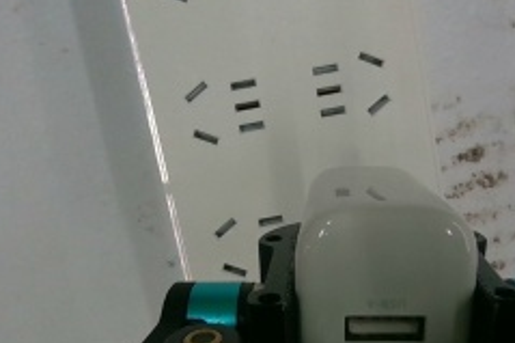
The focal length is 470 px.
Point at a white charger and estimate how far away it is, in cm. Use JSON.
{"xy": [386, 249], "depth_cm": 7.6}
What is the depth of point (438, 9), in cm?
16.9
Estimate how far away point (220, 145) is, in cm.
14.4
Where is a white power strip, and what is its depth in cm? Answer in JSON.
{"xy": [279, 61], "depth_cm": 14.1}
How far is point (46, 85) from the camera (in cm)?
16.5
